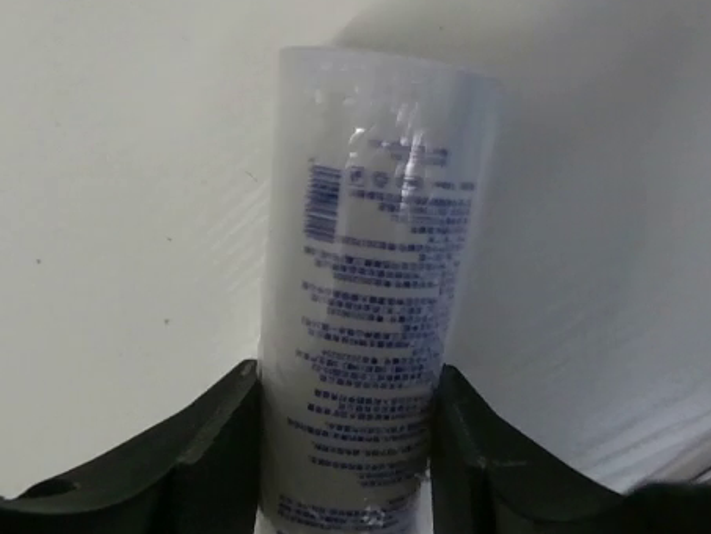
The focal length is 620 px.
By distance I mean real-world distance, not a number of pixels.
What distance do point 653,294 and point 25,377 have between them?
0.176 metres

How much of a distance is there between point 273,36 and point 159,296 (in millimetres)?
73

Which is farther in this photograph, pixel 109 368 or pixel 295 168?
pixel 109 368

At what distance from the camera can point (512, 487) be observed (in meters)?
0.074

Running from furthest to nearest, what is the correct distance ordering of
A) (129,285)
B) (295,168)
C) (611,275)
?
(129,285) > (611,275) > (295,168)

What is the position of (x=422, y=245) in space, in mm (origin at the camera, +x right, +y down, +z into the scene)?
(13, -4, 115)

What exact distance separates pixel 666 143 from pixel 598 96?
18mm

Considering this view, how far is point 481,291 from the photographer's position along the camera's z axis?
0.147 m

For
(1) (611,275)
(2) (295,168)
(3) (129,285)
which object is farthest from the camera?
(3) (129,285)

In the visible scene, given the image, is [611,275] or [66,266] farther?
[66,266]

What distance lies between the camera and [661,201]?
0.134 m

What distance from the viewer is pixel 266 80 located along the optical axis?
5.87 inches

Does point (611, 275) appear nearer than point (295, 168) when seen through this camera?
No

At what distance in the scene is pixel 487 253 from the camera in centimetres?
14.5

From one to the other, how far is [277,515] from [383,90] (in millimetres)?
89

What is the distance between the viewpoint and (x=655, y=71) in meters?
0.129

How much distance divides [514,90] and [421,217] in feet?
0.143

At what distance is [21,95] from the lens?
16.5 cm

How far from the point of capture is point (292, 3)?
0.144 m

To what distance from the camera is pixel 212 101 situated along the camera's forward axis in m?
0.153

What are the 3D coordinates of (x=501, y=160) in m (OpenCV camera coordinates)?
(0.033, -0.024, 0.140)

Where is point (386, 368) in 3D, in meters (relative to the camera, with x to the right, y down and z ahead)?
(0.006, 0.020, 0.119)

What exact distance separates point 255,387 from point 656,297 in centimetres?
9.2
